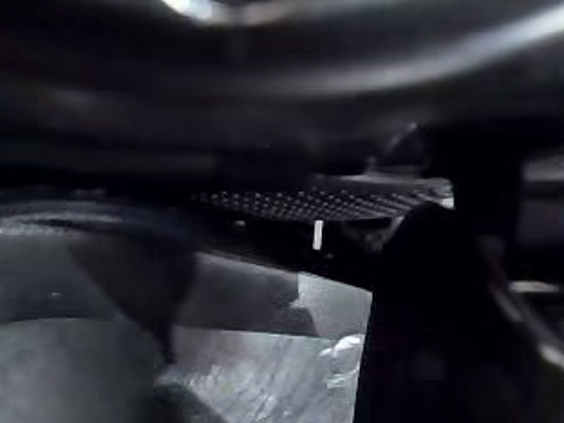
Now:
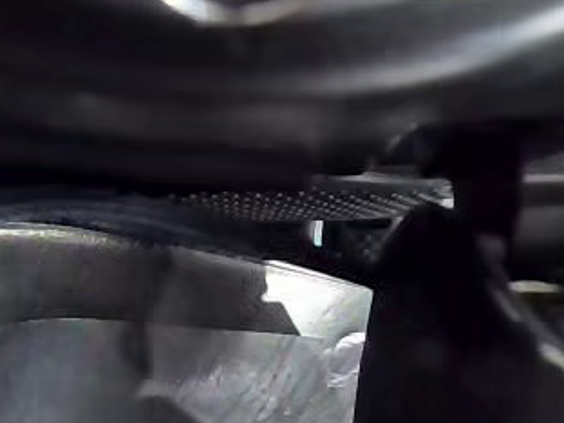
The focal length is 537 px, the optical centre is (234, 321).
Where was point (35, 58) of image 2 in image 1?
on the gripper
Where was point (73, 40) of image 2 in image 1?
on the gripper
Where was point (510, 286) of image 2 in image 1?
on the gripper
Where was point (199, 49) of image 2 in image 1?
on the gripper
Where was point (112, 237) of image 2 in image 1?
moved
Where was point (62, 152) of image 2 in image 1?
on the gripper
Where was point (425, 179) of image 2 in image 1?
on the gripper
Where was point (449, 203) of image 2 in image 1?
on the gripper
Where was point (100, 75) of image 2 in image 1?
on the gripper
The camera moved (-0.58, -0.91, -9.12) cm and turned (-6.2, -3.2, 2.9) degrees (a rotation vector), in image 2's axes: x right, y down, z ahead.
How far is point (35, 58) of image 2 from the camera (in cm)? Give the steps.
Same point in image 1: it moves with the camera, so can't triangulate
Depth by eye ≈ 4.8 cm
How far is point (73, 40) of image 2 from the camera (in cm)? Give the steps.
Same point in image 1: it moves with the camera, so can't triangulate
Depth by eye ≈ 4.6 cm
